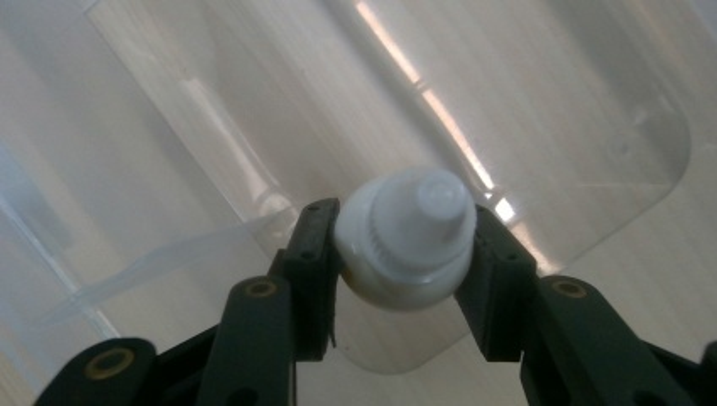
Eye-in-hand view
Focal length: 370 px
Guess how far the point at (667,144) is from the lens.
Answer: It's about 0.153 meters away.
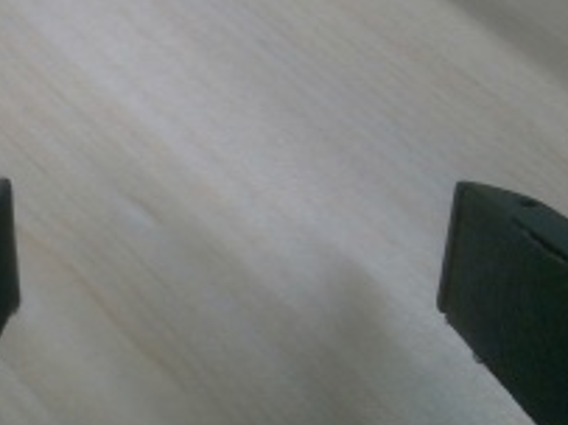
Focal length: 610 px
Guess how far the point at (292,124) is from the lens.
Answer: It's about 0.140 meters away.
